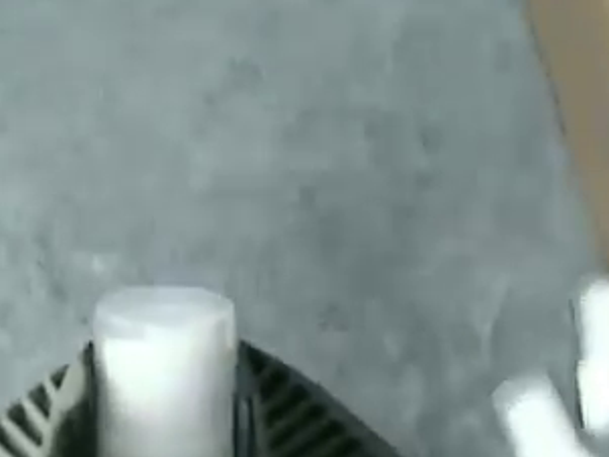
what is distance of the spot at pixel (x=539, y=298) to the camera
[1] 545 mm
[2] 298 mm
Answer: [2] 298 mm
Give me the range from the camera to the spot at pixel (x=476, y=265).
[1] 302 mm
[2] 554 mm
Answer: [1] 302 mm
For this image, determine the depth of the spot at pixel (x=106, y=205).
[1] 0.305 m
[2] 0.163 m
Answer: [1] 0.305 m
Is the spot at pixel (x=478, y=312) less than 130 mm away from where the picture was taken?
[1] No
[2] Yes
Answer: [1] No
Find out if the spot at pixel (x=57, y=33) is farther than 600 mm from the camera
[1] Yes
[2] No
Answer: [2] No
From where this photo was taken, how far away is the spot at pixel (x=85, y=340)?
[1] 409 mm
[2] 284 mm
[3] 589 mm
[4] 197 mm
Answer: [2] 284 mm
